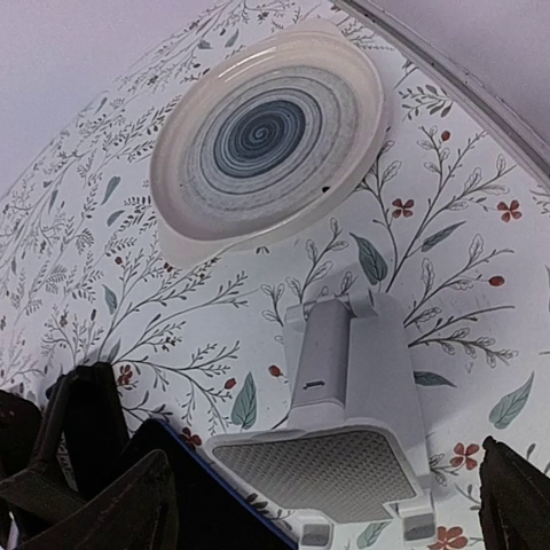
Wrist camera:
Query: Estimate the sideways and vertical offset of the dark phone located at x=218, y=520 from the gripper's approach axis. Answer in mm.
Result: It's 61 mm to the left and 123 mm down.
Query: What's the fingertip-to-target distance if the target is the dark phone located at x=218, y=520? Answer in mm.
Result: My estimate: 146 mm.
